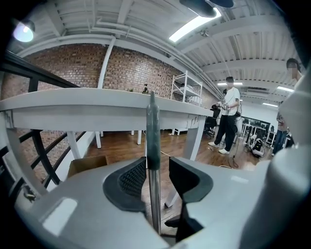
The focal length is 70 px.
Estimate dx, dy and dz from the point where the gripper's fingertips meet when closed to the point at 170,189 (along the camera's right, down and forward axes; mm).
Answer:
(124, 498, 380)

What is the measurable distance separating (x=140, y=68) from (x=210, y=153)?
7.893 feet

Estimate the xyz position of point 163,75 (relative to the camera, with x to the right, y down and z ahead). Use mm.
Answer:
(234, -1331, 1818)

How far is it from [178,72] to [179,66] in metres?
0.271

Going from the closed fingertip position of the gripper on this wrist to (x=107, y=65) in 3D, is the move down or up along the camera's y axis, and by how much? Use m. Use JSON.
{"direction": "up", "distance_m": 1.249}

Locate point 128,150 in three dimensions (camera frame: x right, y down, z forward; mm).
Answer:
(-363, 382, 964)

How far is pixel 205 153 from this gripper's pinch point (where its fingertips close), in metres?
1.540

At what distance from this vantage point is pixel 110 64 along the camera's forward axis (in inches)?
45.27

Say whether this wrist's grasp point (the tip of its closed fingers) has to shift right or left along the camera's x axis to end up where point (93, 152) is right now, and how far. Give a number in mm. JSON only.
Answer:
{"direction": "left", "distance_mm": 808}

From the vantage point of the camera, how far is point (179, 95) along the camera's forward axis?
2.264 metres

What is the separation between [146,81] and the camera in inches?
64.66

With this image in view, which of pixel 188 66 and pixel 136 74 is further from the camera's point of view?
pixel 188 66

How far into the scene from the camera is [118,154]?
0.855 m

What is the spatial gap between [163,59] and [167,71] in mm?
357

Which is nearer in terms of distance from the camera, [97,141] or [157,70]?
[97,141]

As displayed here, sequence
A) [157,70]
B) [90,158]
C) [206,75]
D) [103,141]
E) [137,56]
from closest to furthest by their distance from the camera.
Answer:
1. [90,158]
2. [103,141]
3. [137,56]
4. [157,70]
5. [206,75]

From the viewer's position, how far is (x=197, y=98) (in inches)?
113.80

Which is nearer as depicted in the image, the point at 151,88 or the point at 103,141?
the point at 103,141

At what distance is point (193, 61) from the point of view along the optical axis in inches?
78.18

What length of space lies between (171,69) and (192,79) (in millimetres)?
702

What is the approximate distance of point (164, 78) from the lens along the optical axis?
1868mm

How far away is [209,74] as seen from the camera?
250.2 centimetres

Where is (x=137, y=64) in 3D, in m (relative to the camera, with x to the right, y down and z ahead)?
(-0.390, -1.384, 1.423)

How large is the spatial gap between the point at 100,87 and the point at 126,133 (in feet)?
3.501

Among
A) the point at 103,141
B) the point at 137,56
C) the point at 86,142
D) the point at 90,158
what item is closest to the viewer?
the point at 90,158

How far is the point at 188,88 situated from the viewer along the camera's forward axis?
1.731 meters

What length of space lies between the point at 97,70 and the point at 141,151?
1.761m
